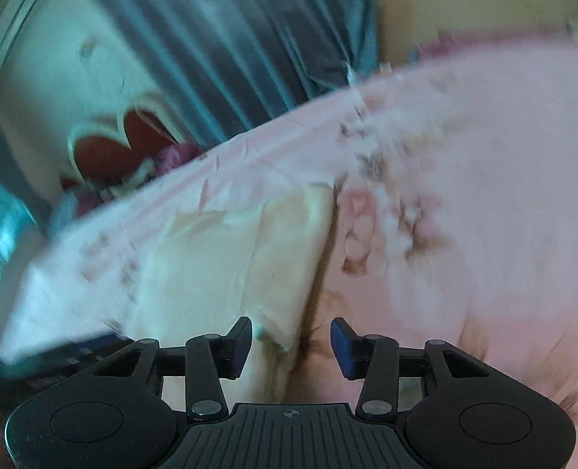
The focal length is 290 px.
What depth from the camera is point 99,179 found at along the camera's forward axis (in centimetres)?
185.0

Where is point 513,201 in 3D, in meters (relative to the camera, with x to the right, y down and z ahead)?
(0.164, -0.028, 0.164)

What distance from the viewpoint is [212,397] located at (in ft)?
0.192

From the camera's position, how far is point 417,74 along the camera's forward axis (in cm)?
34.5

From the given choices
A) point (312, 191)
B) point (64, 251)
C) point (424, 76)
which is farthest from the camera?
point (64, 251)

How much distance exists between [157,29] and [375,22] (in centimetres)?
109.0

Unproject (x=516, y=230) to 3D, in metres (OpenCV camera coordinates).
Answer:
(0.152, -0.006, 0.151)

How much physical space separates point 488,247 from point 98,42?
2.059 m

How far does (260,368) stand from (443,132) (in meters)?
0.266

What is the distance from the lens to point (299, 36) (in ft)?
3.829

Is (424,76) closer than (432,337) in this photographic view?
No

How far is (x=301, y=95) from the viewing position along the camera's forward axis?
4.547 ft

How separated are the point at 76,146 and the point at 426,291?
242.0cm

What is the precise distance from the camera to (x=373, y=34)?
3.552ft

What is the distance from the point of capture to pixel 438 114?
0.883ft

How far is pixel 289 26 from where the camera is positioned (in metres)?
1.132

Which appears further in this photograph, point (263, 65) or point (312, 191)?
point (263, 65)

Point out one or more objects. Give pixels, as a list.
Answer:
- garment (230, 265)
